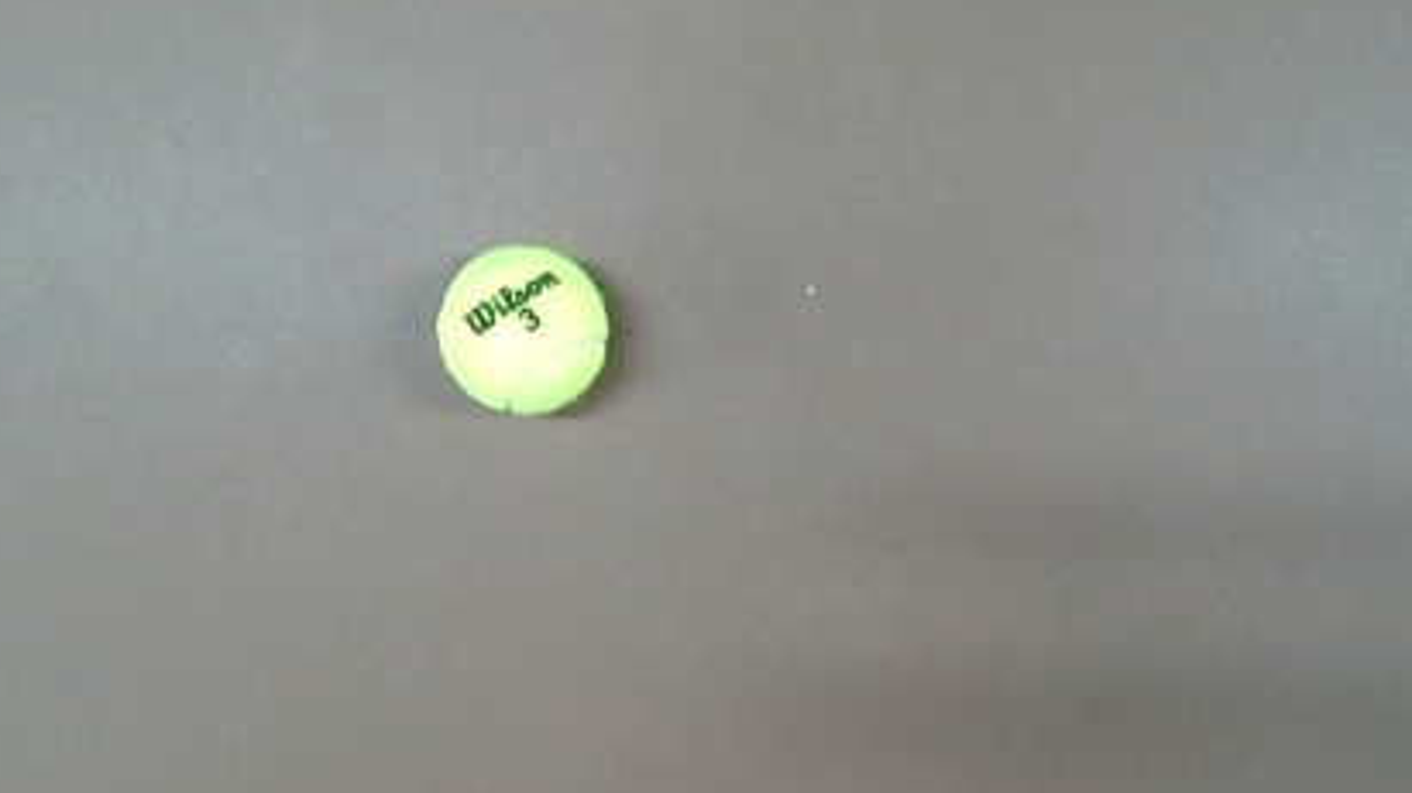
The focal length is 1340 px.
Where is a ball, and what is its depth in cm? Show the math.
Location: (520, 310)
Opposite edges: (438, 329), (606, 329)
Apparent span = 606 - 438 = 168 px
True span ≈ 6.7 cm
Depth = focal length · true span / apparent span = 1340 · 6.7 / 168 = 53.4 cm
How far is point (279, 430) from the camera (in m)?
0.588
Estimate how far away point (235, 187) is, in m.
0.572
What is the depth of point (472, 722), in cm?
60.9
